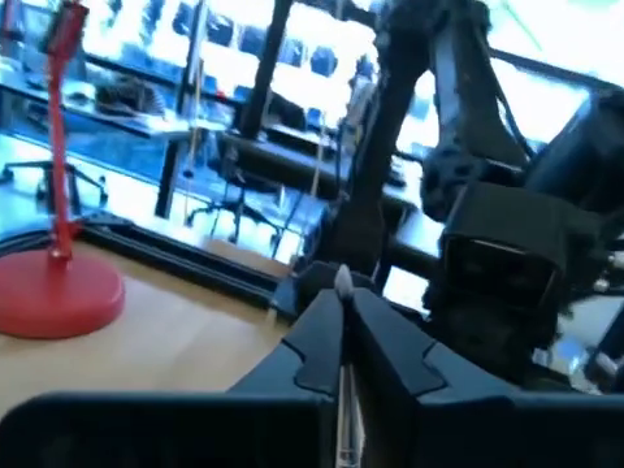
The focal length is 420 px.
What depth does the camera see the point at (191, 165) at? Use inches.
about 86.1 inches
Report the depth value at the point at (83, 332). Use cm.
about 42.5 centimetres
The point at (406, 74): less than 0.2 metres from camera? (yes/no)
no
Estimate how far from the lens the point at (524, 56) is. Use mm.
about 2793 millimetres
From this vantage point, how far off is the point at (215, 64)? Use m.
about 3.108 metres
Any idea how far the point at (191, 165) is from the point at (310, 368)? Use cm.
about 224.6 centimetres
